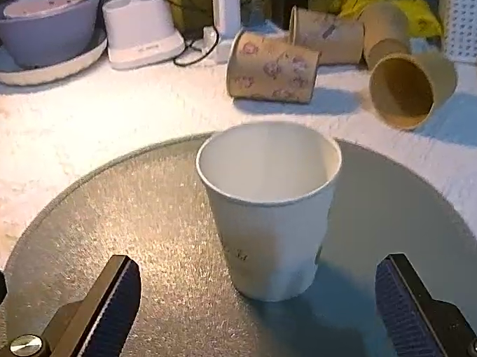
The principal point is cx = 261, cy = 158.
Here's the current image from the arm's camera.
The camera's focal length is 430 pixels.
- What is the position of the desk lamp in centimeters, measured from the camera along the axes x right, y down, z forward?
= (-16.3, -16.6, 54.8)
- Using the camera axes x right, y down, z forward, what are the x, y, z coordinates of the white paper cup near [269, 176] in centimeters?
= (0.6, 1.7, 24.2)
